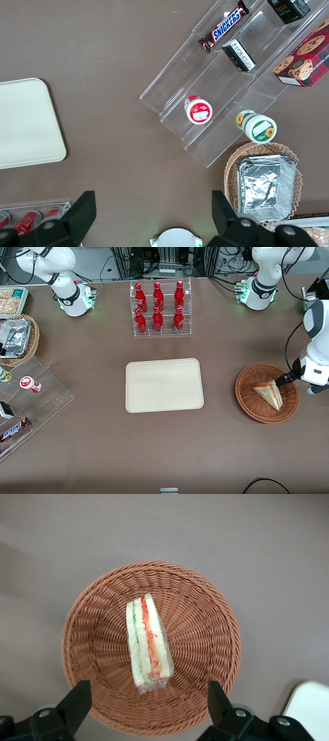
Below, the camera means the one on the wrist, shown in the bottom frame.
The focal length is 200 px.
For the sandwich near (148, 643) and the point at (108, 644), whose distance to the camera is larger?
The point at (108, 644), I'd say.

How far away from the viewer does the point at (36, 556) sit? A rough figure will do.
I'd say 36 cm.

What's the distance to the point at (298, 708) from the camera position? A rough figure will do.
Maybe 40 cm.

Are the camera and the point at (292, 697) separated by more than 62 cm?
no

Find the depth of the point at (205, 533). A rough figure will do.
36 cm or so.

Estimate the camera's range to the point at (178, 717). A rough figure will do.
35 cm or so.

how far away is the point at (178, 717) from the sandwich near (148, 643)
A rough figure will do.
That's roughly 17 cm.

